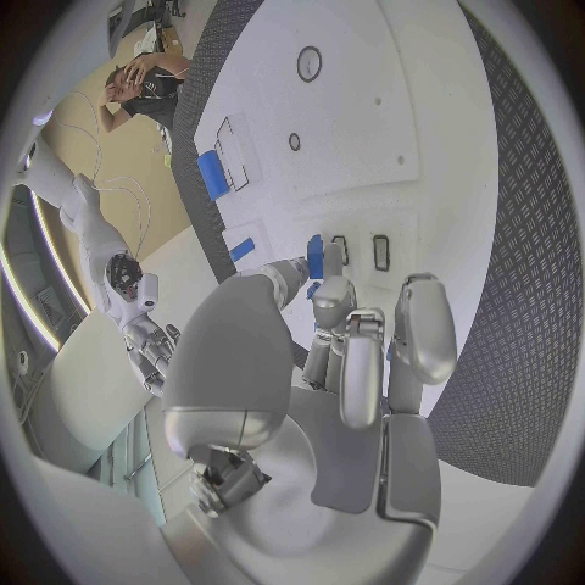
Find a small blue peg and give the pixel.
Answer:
[316, 257]

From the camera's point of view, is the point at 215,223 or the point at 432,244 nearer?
the point at 432,244

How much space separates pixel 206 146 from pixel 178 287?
48.30 inches

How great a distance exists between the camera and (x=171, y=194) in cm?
115.0

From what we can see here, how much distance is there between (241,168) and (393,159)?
15.3cm

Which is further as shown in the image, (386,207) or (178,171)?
(178,171)

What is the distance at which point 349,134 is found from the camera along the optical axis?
85mm

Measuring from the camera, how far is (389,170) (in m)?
0.080

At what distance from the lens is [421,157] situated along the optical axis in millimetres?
65

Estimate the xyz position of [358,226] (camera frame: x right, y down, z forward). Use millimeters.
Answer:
(49, -41, 116)

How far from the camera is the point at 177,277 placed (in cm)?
114.5

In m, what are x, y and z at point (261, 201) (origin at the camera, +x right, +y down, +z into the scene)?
(-0.043, -0.094, 0.194)

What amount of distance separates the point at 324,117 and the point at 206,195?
1.097ft

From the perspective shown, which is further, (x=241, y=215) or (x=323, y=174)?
(x=241, y=215)

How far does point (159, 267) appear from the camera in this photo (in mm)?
1074

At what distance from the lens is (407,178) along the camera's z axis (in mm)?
75

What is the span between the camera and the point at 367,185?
0.098 m

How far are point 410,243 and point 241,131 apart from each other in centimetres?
18.3
